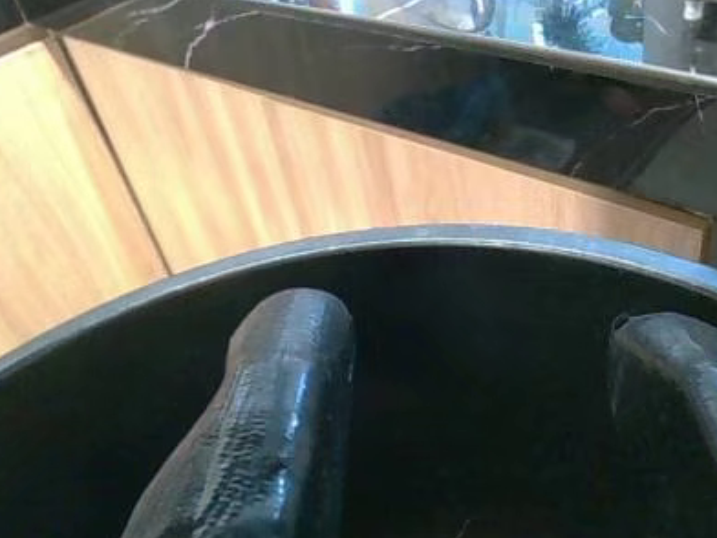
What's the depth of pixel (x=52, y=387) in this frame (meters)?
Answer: Approx. 0.214 meters.
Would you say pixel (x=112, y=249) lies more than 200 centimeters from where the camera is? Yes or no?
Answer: No.
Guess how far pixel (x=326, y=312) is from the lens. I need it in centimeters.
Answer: Approx. 9.3 centimeters.
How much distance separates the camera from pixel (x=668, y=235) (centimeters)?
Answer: Approx. 47.4 centimeters.
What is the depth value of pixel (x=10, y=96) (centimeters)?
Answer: Approx. 110.3 centimeters.
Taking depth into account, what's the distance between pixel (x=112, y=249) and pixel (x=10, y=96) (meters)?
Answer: Approx. 0.310 meters.
